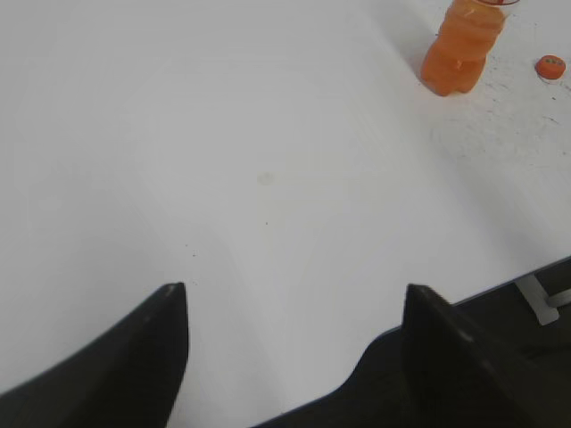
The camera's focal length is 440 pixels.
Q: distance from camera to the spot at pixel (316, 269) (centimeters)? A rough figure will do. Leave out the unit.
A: 36
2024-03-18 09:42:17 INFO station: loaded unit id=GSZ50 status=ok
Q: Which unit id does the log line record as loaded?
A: The log line records the unit id GSZ50.
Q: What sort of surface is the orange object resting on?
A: A plain white surface
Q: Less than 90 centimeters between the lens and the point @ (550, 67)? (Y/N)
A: Y
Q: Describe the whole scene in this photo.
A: A mostly bare white surface fills the view, with an orange container partly cut off at the top right and a small reddish-orange round item near it. Dark, blurry gripper parts show along the bottom edge, and there is a dark area with a light metallic-looking piece at the lower right.
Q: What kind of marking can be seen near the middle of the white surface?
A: A small, faint greyish spot
